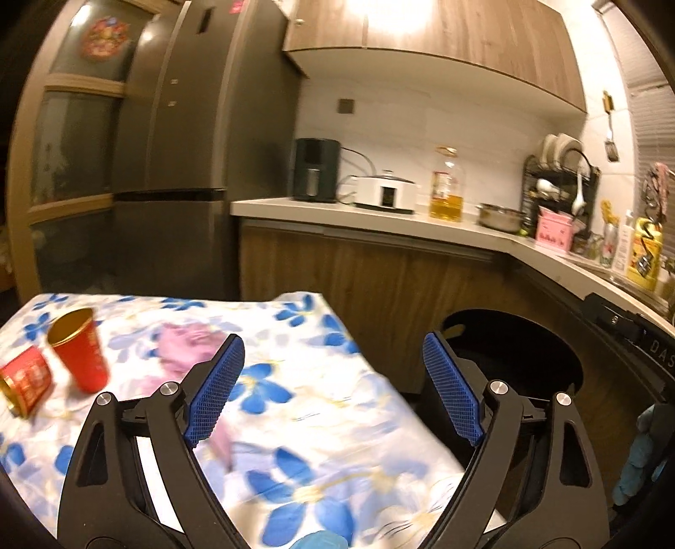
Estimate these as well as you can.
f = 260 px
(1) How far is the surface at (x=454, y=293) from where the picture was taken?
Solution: 32.2 in
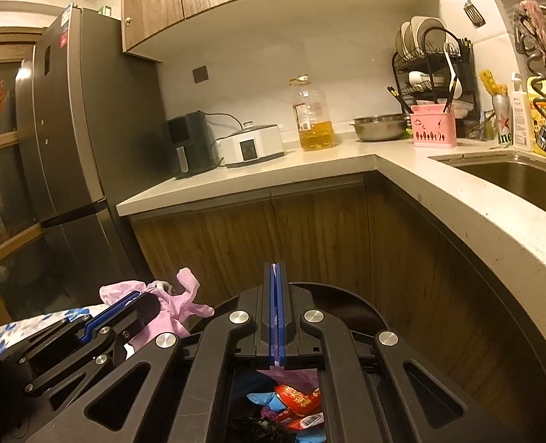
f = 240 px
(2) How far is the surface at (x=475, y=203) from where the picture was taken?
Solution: 7.9 in
